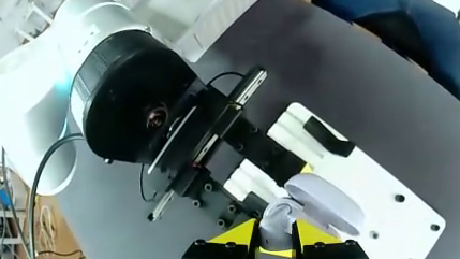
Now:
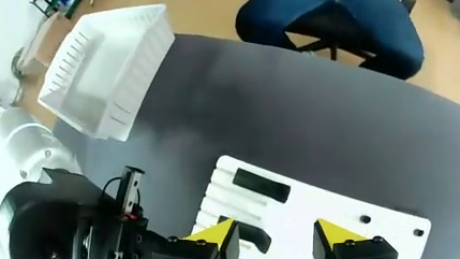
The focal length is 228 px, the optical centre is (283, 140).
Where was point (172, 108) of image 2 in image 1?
[253, 47]
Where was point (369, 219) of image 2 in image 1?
[403, 199]
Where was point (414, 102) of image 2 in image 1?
[458, 117]
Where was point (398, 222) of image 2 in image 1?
[423, 212]
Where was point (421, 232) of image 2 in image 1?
[438, 228]
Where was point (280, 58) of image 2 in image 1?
[364, 40]
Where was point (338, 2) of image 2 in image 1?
[409, 14]
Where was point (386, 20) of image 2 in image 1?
[447, 46]
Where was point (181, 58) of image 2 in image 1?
[272, 9]
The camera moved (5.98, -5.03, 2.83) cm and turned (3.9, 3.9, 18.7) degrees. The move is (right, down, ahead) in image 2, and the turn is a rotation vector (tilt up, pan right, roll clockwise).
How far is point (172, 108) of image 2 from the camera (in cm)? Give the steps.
Same point in image 1: (253, 47)
Lens distortion: too large to triangulate
Estimated depth ≈ 32.5 cm
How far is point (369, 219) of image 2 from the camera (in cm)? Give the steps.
Same point in image 1: (403, 199)
Lens distortion: too large to triangulate
Estimated depth ≈ 24.9 cm
